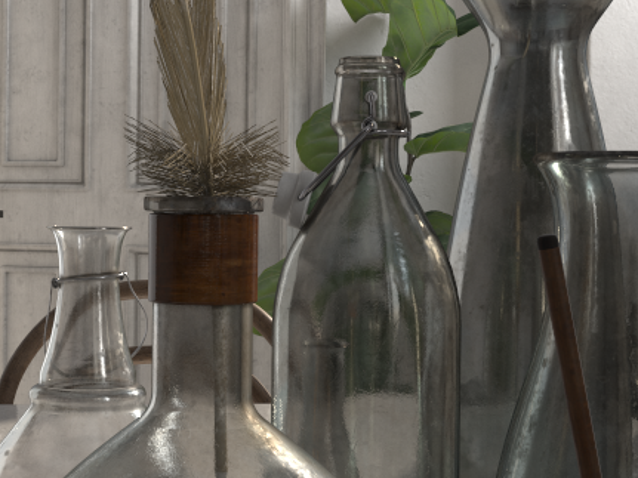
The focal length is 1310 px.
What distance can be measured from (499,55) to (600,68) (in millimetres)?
2722

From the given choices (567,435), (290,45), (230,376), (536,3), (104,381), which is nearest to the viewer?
(230,376)

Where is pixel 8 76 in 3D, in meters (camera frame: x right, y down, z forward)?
(-0.91, -0.48, 3.80)

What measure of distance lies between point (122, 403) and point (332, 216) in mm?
296

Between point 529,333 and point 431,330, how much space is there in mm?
114

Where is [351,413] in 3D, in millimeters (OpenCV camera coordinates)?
(14, 74, 561)

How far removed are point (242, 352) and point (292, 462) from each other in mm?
37

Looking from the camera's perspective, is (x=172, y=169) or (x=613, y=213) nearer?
(x=172, y=169)

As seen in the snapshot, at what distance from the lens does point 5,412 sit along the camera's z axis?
1459 mm

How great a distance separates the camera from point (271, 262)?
3601 millimetres

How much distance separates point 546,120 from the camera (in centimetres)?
68

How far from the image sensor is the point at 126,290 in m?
1.66

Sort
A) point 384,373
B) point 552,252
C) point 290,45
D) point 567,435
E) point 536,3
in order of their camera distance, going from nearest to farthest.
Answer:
point 552,252 < point 567,435 < point 384,373 < point 536,3 < point 290,45

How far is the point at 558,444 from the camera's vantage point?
1.55ft

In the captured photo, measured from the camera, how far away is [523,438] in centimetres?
49

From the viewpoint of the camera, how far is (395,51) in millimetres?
3237

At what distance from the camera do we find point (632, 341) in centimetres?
47

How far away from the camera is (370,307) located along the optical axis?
0.56m

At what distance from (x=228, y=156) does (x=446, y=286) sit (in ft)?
0.61

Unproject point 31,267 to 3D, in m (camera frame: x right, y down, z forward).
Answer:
(-0.84, 0.08, 3.79)

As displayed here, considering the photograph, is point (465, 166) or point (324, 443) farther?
point (465, 166)

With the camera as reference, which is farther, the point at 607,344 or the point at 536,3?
the point at 536,3

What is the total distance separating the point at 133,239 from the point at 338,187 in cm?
315
